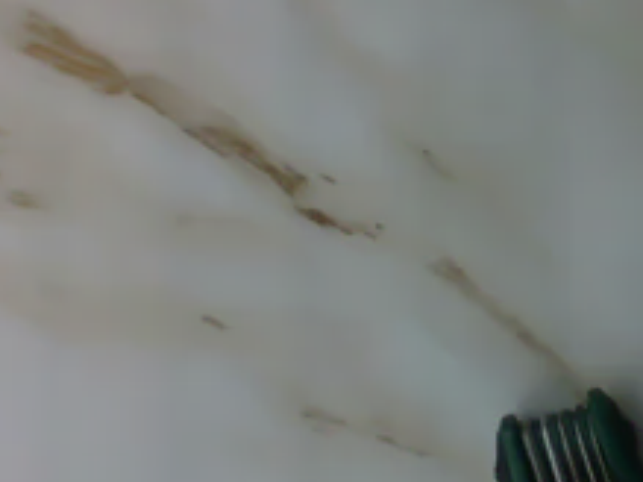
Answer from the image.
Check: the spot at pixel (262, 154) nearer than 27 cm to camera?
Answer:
No
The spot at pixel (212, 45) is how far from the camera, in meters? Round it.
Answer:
0.43 m
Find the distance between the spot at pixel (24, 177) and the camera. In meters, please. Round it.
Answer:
0.44 m
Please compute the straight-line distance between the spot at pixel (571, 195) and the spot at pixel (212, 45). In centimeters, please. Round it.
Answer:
12 cm
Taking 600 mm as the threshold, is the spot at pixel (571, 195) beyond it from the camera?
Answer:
No
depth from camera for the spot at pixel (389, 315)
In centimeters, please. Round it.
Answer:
43 cm
